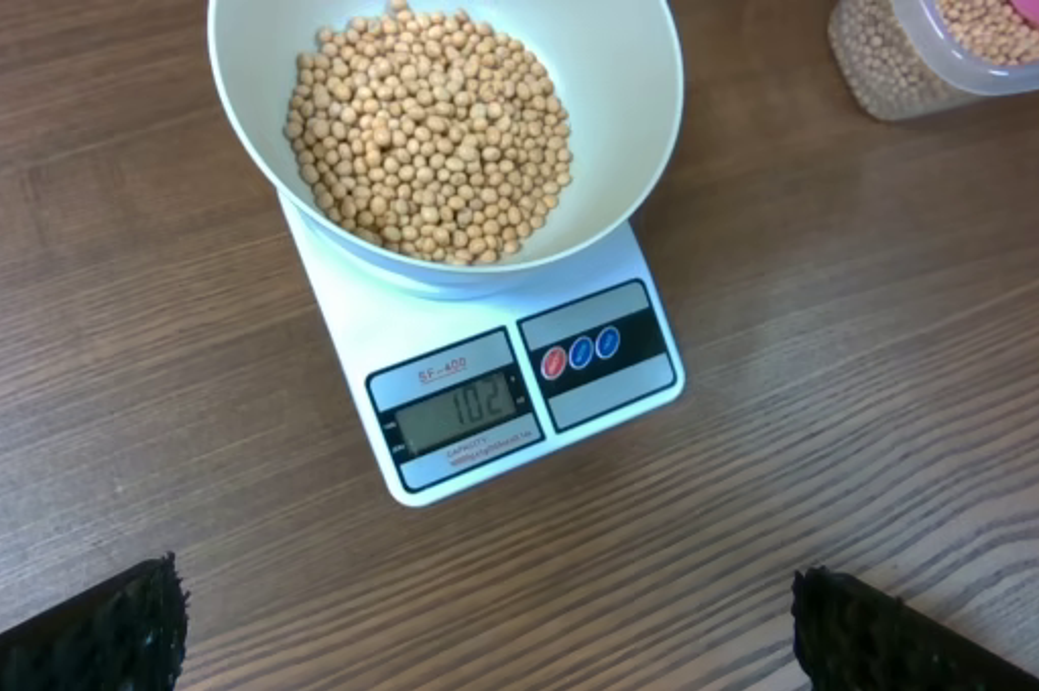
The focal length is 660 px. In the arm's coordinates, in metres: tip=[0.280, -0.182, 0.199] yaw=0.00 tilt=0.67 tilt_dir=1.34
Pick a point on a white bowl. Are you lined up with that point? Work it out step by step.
White bowl: at (606, 43)
Spot straight below the gripper: (416, 530)
Gap right in the picture: about 0.067 m
Gap up in the picture: about 0.203 m
Picture right, in the arm's axes = (cos(yaw), sin(yaw)) = (cos(0.00), sin(0.00)) = (1.000, 0.000)
Picture up, in the arm's axes = (-sin(yaw), cos(yaw)) = (0.000, 1.000)
Move = gap right * picture right + gap up * picture up = 0.067 * (1.000, 0.000) + 0.203 * (0.000, 1.000) = (0.067, 0.203) m
Goal = tip + move = (0.280, -0.182) + (0.067, 0.203) = (0.347, 0.021) m
Length of the move = sqrt(0.067^2 + 0.203^2) = 0.214 m
Lined up (within 0.02 m)? 0.214 >= 0.02, so no
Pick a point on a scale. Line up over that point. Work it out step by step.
Scale: at (497, 374)
Spot straight below the gripper: (416, 530)
Gap right in the picture: about 0.032 m
Gap up in the picture: about 0.069 m
Picture right, in the arm's axes = (cos(yaw), sin(yaw)) = (cos(0.00), sin(0.00)) = (1.000, 0.000)
Picture up, in the arm's axes = (-sin(yaw), cos(yaw)) = (0.000, 1.000)
Move = gap right * picture right + gap up * picture up = 0.032 * (1.000, 0.000) + 0.069 * (0.000, 1.000) = (0.032, 0.069) m
Goal = tip + move = (0.280, -0.182) + (0.032, 0.069) = (0.312, -0.113) m
Length of the move = sqrt(0.032^2 + 0.069^2) = 0.076 m
Lined up before the move (within 0.02 m)? 0.076 >= 0.02, so no
